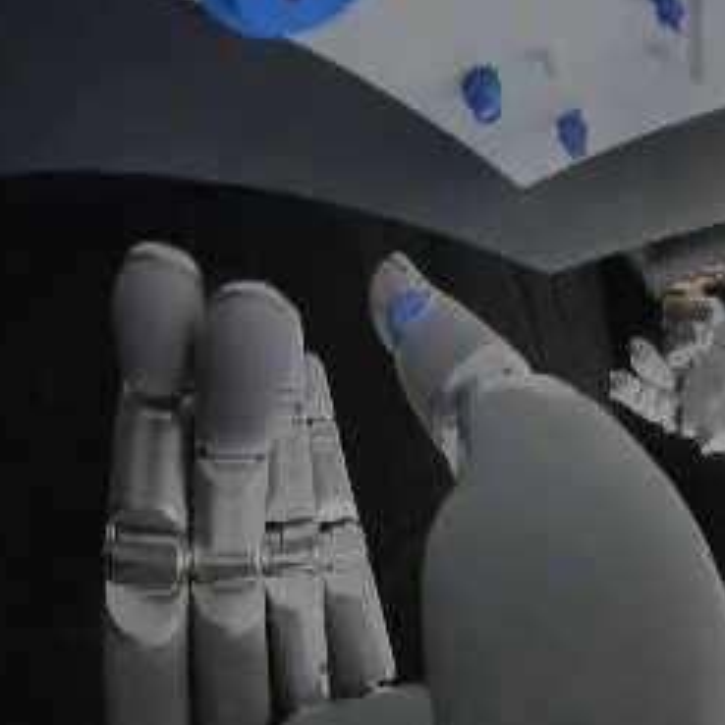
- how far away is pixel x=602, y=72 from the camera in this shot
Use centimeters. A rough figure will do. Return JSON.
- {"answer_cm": 20}
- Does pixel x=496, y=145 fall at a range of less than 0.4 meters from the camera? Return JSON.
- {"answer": true}
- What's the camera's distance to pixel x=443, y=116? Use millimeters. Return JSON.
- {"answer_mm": 234}
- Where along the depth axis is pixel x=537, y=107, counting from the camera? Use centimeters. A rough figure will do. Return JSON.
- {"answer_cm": 23}
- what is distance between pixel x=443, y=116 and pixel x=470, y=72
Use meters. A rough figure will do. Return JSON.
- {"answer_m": 0.04}
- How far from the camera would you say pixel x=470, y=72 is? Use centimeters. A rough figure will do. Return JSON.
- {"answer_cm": 20}
